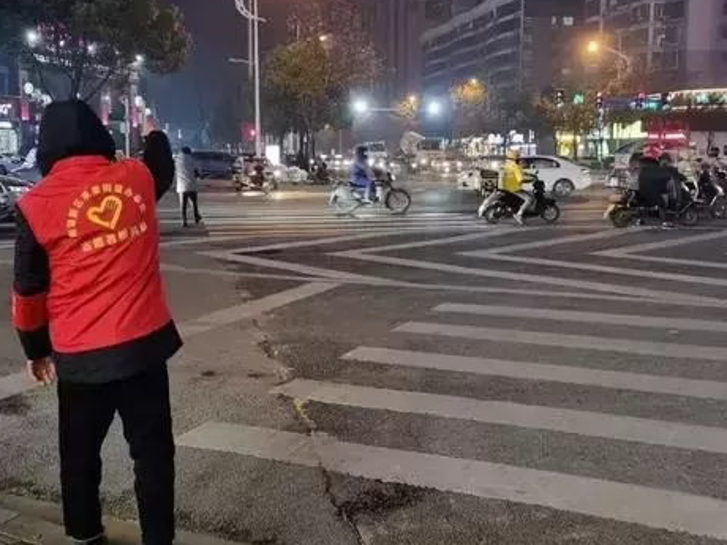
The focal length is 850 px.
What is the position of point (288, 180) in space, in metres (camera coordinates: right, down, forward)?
(-3.24, -3.97, 36.43)

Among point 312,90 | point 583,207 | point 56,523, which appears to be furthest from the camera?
point 312,90

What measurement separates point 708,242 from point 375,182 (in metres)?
8.48

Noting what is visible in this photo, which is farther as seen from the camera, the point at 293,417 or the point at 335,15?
the point at 335,15

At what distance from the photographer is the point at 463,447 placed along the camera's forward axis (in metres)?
4.99

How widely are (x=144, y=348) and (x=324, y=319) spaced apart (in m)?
5.18

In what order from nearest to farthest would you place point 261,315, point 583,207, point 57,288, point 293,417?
point 57,288
point 293,417
point 261,315
point 583,207

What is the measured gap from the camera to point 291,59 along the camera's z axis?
1511 inches

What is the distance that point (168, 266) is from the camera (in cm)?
1188

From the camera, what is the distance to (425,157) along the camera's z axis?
49.8 m

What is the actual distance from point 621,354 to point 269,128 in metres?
55.7

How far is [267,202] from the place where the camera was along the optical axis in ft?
81.3

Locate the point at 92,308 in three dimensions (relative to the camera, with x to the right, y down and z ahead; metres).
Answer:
(-1.04, 0.14, 3.25)

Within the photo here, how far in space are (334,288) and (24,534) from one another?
6.59 m

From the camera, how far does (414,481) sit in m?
4.53

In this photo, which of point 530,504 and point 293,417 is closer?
point 530,504

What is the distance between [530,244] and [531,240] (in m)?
0.47

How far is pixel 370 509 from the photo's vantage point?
13.8ft

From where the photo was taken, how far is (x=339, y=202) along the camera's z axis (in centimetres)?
2055

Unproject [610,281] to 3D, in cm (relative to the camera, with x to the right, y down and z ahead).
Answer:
(310, 12, 1065)

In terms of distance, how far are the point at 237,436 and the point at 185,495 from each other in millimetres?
854

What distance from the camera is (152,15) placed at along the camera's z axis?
37.5 metres

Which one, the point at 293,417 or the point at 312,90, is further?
the point at 312,90
